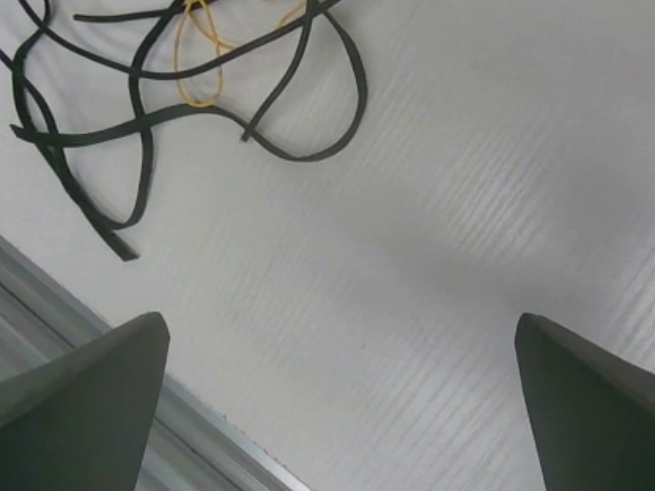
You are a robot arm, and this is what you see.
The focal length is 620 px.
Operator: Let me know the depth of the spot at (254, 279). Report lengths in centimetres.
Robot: 27.9 centimetres
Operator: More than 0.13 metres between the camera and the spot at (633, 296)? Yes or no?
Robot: yes
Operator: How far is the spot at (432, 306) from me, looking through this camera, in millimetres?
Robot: 251 millimetres
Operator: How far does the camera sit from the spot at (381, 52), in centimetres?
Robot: 25.4 centimetres
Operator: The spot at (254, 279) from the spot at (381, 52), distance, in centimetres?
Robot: 11.2 centimetres
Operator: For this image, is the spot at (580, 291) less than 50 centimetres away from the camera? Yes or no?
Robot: yes
